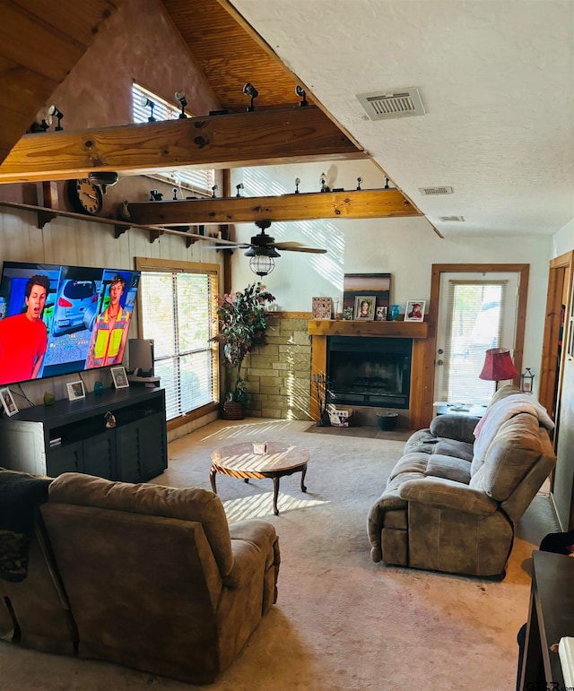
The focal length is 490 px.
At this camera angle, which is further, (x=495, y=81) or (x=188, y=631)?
(x=188, y=631)

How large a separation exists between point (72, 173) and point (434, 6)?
2328 millimetres

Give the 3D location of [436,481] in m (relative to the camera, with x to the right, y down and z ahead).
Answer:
(0.95, 0.87, 3.13)

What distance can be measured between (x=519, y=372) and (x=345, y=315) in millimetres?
2236

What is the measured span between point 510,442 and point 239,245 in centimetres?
286

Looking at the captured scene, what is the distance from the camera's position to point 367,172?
247 inches

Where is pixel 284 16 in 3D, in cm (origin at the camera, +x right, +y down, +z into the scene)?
(-1, -75, 113)

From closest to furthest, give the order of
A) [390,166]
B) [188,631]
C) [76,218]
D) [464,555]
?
[188,631] → [390,166] → [464,555] → [76,218]

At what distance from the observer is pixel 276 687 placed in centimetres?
222

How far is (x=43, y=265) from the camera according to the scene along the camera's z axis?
3705 millimetres

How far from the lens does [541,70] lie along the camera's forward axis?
1.38 meters

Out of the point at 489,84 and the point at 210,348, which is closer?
the point at 489,84

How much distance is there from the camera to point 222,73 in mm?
6301

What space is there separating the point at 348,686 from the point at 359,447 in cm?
348

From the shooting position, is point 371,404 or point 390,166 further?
point 371,404

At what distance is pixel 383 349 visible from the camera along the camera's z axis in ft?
21.1

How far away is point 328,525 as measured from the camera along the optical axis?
12.4ft

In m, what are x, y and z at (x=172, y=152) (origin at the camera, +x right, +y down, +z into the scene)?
(-0.59, -1.00, 2.57)

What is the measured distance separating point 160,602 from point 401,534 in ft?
5.37

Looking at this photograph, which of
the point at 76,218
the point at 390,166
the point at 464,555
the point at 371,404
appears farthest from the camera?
the point at 371,404

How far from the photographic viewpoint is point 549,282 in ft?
18.5

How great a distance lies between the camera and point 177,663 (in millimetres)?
2232

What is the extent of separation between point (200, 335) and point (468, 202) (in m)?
3.96
